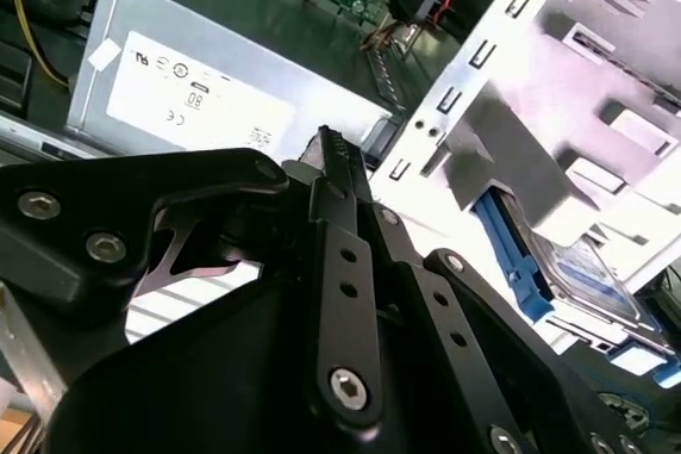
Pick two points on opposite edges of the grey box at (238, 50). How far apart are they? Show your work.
True span ~ 14.5 cm
Edges: (87, 45), (365, 56)
Span in pixels = sqrt((365 - 87)**2 + (56 - 45)**2) = 278 px
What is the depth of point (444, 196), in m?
0.417
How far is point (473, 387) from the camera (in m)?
0.075
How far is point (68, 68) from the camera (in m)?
0.311
